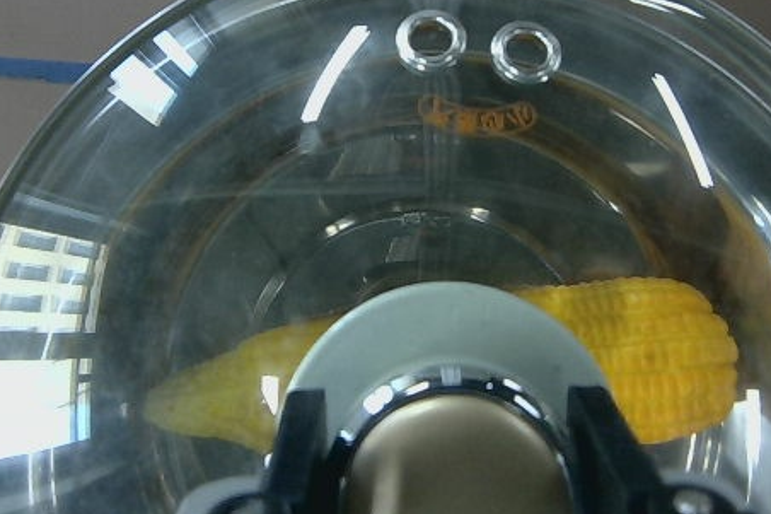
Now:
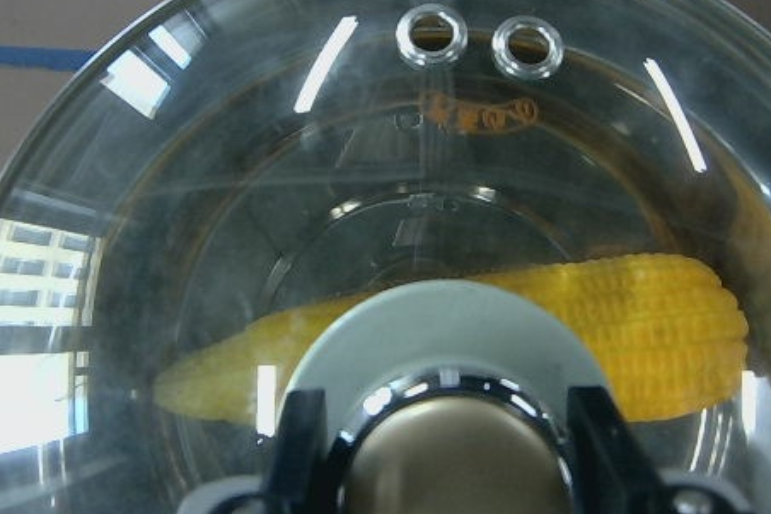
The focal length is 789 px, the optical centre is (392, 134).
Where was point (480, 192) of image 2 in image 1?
[473, 212]
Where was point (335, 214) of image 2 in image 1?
[330, 232]
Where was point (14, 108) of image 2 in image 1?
[10, 119]
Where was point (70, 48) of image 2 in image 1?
[68, 60]
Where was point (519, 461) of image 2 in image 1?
moved
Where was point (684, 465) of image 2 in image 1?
hidden
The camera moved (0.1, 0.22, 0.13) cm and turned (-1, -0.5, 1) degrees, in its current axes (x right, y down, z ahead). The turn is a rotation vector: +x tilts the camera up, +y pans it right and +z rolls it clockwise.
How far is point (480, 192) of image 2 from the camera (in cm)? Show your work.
Match in image 1: (473, 212)
Lens distortion: small
Corrected for the turn = (473, 212) rotated by (1, 0.5, -1) degrees = (481, 197)
Disparity in y = 197 - 192 = 5 px, too small to triangulate
Depth by eye ≈ 27.0 cm
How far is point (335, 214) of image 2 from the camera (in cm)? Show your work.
Match in image 1: (330, 232)
Lens distortion: small
Corrected for the turn = (330, 232) rotated by (1, 0.5, -1) degrees = (339, 219)
Disparity in y = 219 - 214 = 5 px, too small to triangulate
Depth by eye ≈ 26.7 cm
